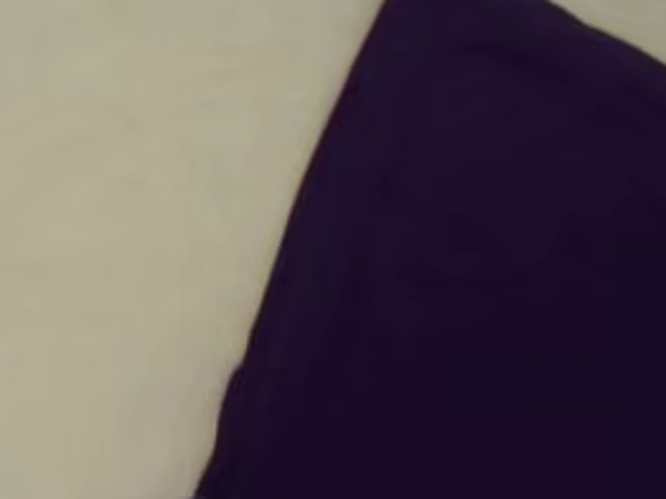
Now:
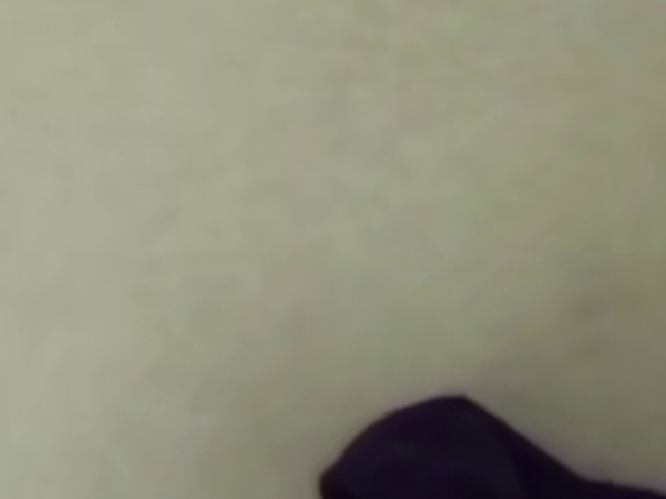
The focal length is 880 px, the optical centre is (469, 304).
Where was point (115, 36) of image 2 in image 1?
out of view
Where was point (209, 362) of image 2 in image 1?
out of view
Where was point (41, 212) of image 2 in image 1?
out of view
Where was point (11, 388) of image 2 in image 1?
out of view
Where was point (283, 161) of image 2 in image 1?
out of view
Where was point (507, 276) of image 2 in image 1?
out of view
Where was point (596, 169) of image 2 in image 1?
out of view
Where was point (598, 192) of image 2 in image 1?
out of view
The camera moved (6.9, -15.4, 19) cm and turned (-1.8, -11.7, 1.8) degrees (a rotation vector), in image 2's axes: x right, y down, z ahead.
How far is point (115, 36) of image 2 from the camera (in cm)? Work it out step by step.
In image 1: out of view, so can't triangulate
Depth ≈ 14.9 cm
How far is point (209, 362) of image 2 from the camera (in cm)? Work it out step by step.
In image 1: out of view, so can't triangulate
Depth ≈ 13.7 cm
